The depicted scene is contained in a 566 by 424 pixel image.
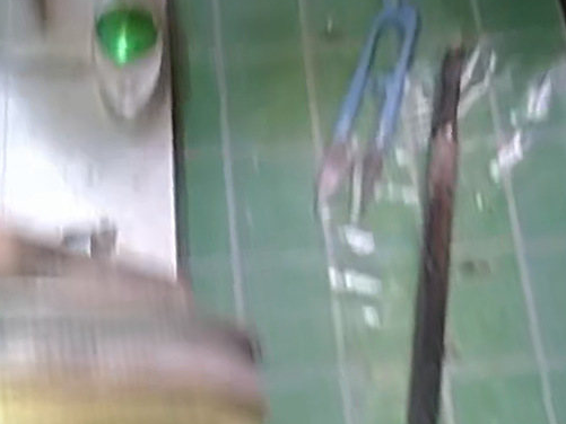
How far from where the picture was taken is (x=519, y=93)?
39.5 cm

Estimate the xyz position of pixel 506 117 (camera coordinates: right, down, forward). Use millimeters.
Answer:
(95, -40, 391)

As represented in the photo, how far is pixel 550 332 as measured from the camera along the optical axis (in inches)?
14.29

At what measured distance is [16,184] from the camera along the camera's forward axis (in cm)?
34.8

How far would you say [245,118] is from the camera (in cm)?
38.3

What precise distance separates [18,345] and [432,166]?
25.8cm

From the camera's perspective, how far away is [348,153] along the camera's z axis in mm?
381

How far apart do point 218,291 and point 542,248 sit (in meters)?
0.134

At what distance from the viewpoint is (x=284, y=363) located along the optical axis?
0.354m

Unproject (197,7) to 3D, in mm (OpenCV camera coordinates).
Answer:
(-38, -91, 398)

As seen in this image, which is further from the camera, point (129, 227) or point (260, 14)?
point (260, 14)

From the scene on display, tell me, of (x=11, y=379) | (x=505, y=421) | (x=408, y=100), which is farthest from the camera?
(x=408, y=100)

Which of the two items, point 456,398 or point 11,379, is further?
point 456,398

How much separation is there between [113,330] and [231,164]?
222 millimetres

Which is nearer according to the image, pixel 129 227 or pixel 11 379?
pixel 11 379

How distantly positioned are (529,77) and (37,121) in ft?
0.687

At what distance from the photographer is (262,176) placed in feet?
1.236

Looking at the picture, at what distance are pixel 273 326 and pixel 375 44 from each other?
13.2 centimetres

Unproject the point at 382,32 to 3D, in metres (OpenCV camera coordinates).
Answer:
(0.043, -0.079, 0.397)

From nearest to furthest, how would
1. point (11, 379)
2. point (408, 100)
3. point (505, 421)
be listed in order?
point (11, 379), point (505, 421), point (408, 100)

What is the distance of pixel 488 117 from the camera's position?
0.391m

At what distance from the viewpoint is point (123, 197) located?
1.167 feet

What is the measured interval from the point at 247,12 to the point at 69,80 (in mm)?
89
